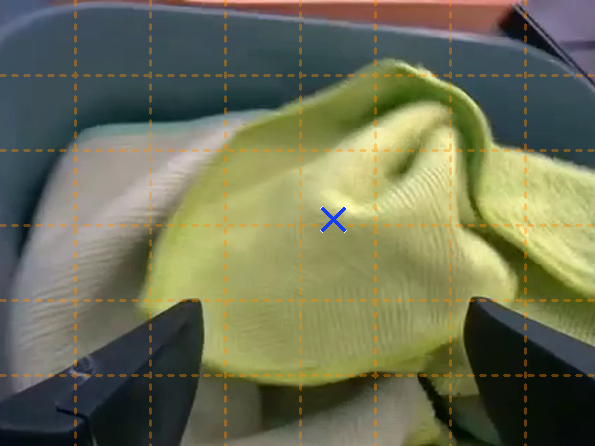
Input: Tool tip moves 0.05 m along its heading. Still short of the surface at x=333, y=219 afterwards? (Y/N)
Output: N
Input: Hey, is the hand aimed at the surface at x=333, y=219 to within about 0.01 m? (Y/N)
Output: N
